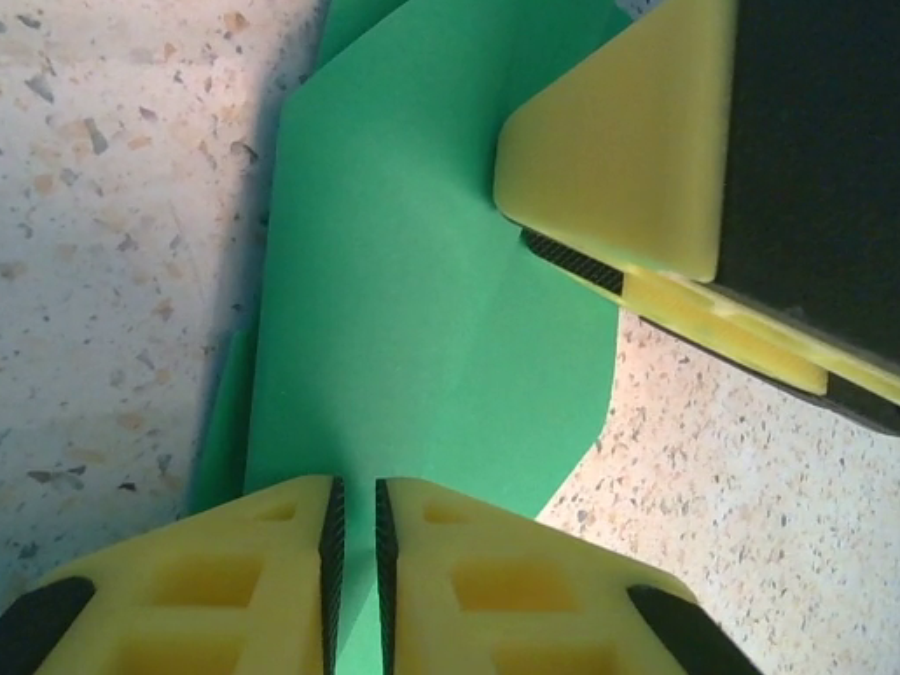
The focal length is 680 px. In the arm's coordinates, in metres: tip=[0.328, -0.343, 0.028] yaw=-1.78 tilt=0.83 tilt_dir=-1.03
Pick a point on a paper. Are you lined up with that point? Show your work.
Paper: pixel (404, 275)
Going straight down, the gripper lands at: (294, 481)
Gap right in the image ≈ 0.016 m
Gap up in the image ≈ 0.032 m
Image right, in the arm's axes = (cos(yaw), sin(yaw)) = (cos(-1.78), sin(-1.78)) = (-0.208, -0.978)
Image up, in the arm's axes = (-sin(yaw), cos(yaw)) = (0.978, -0.208)
Move = gap right * image right + gap up * image up = 0.016 * (-0.208, -0.978) + 0.032 * (0.978, -0.208) = (0.028, -0.022) m
New position = tip + move = (0.328, -0.343) + (0.028, -0.022) = (0.356, -0.365) m
Length of the move = sqrt(0.028^2 + (-0.022)^2) = 0.036 m
Lined up (within 0.02 m)? 0.036 >= 0.02, so no
